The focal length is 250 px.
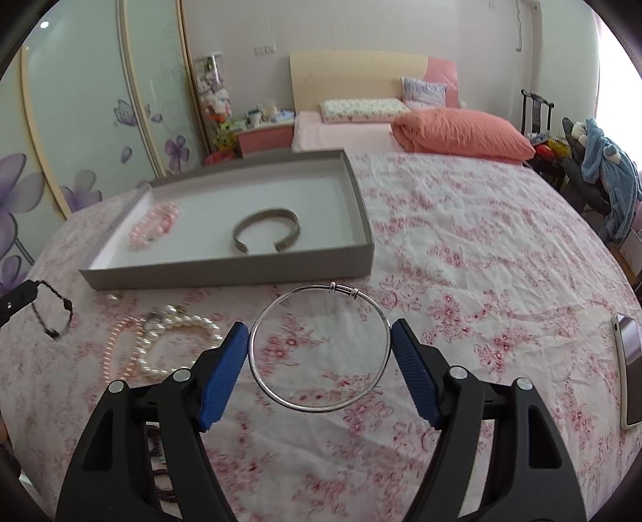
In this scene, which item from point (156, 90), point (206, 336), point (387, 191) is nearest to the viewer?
point (206, 336)

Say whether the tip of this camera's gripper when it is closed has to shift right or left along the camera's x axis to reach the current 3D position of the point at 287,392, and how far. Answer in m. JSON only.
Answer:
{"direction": "left", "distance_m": 0.021}

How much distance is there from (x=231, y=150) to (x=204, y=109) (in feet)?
1.531

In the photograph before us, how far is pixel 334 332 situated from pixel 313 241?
94mm

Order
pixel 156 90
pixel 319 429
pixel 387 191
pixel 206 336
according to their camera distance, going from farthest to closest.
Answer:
1. pixel 156 90
2. pixel 387 191
3. pixel 206 336
4. pixel 319 429

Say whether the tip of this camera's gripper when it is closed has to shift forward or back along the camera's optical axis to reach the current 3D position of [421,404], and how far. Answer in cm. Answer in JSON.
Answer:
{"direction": "back", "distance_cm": 5.9}

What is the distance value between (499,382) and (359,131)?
1.526 m

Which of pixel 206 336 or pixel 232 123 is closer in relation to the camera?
pixel 206 336

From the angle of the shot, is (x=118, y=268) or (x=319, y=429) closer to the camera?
(x=319, y=429)

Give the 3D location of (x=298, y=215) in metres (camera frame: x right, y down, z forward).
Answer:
(-0.023, -0.048, 0.262)

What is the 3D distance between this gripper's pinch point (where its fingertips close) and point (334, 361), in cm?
3.5

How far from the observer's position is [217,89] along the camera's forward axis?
151.2 centimetres

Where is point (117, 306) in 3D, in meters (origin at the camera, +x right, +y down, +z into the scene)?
(-0.209, 0.048, 0.189)

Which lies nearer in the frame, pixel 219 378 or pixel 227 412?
pixel 219 378

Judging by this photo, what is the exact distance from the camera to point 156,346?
159 mm

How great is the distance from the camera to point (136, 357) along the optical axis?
0.491 ft

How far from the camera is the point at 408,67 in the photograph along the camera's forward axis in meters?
1.522

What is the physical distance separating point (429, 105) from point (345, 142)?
102.5 cm

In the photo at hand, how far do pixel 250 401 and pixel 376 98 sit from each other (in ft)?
7.271

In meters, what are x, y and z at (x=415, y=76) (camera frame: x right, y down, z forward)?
(0.816, -1.578, 1.564)

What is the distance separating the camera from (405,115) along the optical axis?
1.104 metres

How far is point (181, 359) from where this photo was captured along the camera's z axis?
0.152 meters

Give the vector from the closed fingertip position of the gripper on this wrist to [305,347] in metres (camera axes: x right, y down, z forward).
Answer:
(-0.011, 0.021, 0.028)

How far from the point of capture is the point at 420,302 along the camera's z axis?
0.174 meters

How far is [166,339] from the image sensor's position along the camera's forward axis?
163mm

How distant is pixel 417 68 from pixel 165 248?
2.295 metres

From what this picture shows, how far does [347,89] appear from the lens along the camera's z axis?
168.7 centimetres
